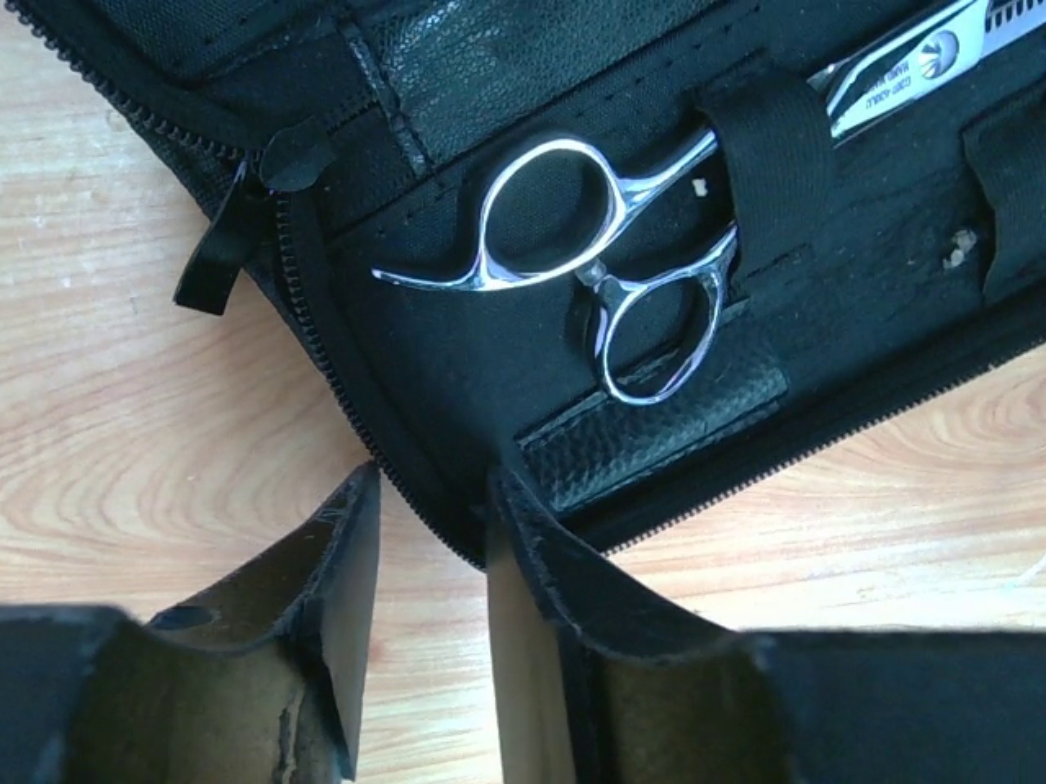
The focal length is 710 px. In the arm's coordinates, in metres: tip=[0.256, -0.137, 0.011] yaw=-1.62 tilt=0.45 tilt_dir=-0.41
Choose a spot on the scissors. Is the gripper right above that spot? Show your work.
Scissors: at (932, 49)
Spot straight below the gripper: (431, 481)
Offset right in the picture ~ 0.087 m
Offset up in the picture ~ 0.084 m
Picture right, in the arm's axes = (cos(yaw), sin(yaw)) = (cos(-1.62), sin(-1.62)) = (-0.049, -0.999)
Picture up, in the arm's axes = (-sin(yaw), cos(yaw)) = (0.999, -0.049)
Move = offset right * picture right + offset up * picture up = 0.087 * (-0.049, -0.999) + 0.084 * (0.999, -0.049) = (0.080, -0.091) m
Goal = tip + move = (0.256, -0.137) + (0.080, -0.091) = (0.336, -0.228) m
Distance to move = sqrt(0.080**2 + (-0.091)**2) = 0.121 m
Lined up (within 0.02 m)? 0.121 >= 0.02, so no
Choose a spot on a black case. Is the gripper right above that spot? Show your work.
Black case: at (335, 115)
Spot straight below the gripper: (431, 481)
Offset right in the picture ~ -0.017 m
Offset up in the picture ~ 0.073 m
Picture right, in the arm's axes = (cos(yaw), sin(yaw)) = (cos(-1.62), sin(-1.62)) = (-0.049, -0.999)
Picture up, in the arm's axes = (-sin(yaw), cos(yaw)) = (0.999, -0.049)
Move = offset right * picture right + offset up * picture up = -0.017 * (-0.049, -0.999) + 0.073 * (0.999, -0.049) = (0.074, 0.013) m
Goal = tip + move = (0.256, -0.137) + (0.074, 0.013) = (0.330, -0.124) m
Distance to move = sqrt(0.074**2 + 0.013**2) = 0.075 m
Lined up (within 0.02 m)? 0.075 >= 0.02, so no
